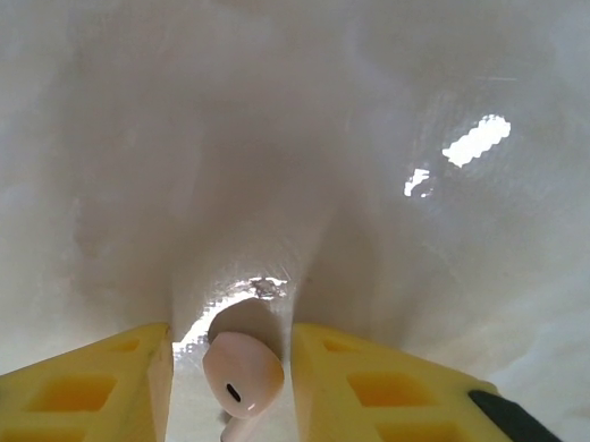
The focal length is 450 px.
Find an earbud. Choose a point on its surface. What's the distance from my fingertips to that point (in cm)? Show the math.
Where the fingertips would meet: pixel (232, 344), depth ≈ 9.3 cm
Earbud: pixel (243, 372), depth ≈ 8.7 cm
Ahead = object depth − fingertip depth = 8.7 − 9.3 = -0.6 cm
Right of the fingertips ≈ 0.2 cm
Down from the fingertips ≈ 0.3 cm
Distance = √(ahead² + right² + down²) = √((-0.6)² + 0.2² + 0.3²) = 0.7 cm
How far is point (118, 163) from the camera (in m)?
0.082
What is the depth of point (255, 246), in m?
0.085
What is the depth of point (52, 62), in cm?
7.6
